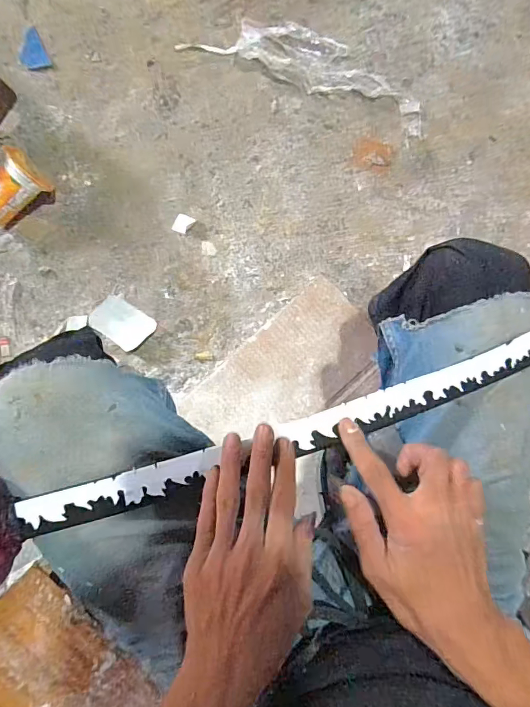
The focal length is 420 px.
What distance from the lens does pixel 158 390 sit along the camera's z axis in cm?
35.5

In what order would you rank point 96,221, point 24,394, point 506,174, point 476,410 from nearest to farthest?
point 24,394
point 476,410
point 96,221
point 506,174

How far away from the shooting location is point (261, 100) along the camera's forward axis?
628 mm

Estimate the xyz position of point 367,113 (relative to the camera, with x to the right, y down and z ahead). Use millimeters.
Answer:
(156, -366, 649)

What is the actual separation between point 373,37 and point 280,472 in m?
0.675

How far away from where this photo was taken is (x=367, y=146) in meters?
0.652

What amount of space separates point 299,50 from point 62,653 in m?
0.884

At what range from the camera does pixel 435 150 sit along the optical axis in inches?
25.98

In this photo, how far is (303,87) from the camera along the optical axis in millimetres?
631

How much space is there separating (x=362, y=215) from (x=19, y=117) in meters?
0.518

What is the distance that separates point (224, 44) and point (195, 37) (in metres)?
0.043

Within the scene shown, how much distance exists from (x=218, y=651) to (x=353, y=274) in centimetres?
51.8

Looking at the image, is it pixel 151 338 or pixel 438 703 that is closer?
pixel 438 703

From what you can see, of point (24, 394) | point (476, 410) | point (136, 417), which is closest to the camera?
point (24, 394)

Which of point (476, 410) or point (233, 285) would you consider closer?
point (476, 410)

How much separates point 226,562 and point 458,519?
162 mm

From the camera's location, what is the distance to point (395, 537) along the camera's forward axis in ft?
0.979

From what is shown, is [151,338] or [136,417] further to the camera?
[151,338]

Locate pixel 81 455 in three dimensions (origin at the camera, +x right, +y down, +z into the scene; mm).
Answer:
(-132, 73, 305)

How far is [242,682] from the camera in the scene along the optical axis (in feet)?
0.878

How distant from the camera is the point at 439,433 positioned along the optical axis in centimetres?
37.7

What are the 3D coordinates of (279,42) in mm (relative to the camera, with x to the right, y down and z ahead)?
(20, -448, 611)

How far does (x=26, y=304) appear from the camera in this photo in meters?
0.613
